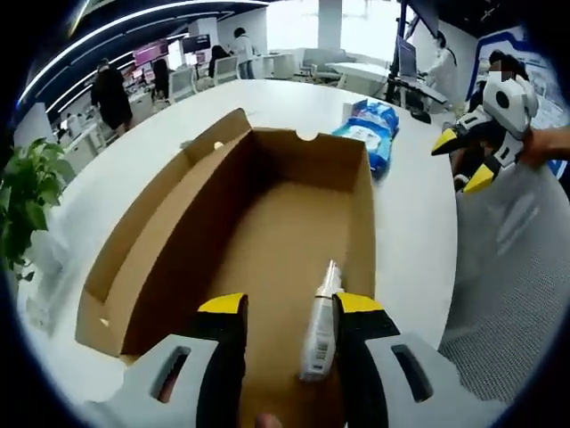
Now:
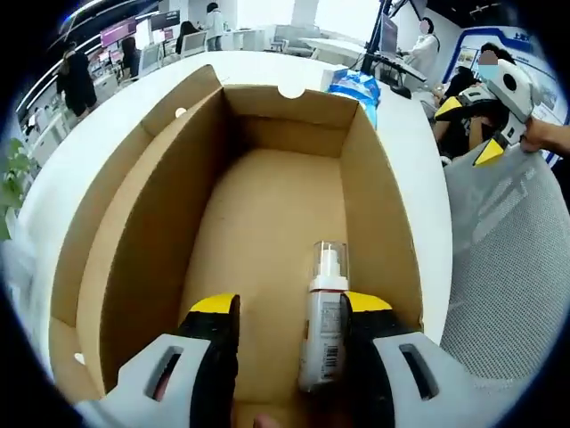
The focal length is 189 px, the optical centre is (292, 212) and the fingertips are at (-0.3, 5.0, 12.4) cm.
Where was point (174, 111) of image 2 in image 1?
[212, 143]
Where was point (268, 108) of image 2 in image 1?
[289, 147]
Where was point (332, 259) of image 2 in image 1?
[335, 274]
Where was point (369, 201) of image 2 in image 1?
[367, 231]
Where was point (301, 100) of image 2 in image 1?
[315, 142]
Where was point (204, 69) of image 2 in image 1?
[236, 112]
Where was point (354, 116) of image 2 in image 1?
[360, 156]
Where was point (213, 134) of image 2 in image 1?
[244, 168]
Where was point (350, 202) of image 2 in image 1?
[355, 231]
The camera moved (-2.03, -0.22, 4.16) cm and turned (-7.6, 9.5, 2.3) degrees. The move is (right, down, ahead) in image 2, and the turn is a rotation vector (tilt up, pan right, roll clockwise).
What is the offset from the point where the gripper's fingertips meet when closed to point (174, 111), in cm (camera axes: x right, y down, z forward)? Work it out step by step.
In image 1: (212, 143)
Lens distortion: too large to triangulate
Depth by eye: about 18.8 cm
Right of the camera: about -15.7 cm
Down from the camera: about -13.5 cm
Offset = (right, down, depth) - fingertips = (-15.7, -13.5, 18.8) - (-0.3, 5.0, 12.4) = (-15.4, -18.5, 6.4) cm
Between the fingers? no
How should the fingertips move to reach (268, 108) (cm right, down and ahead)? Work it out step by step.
In image 1: (289, 147)
Lens distortion: too large to triangulate
Depth by eye: about 18.3 cm
Right of the camera: about -2.6 cm
Down from the camera: about -11.4 cm
Offset = (right, down, depth) - fingertips = (-2.6, -11.4, 18.3) - (-0.3, 5.0, 12.4) = (-2.3, -16.4, 5.9) cm
Between the fingers? no
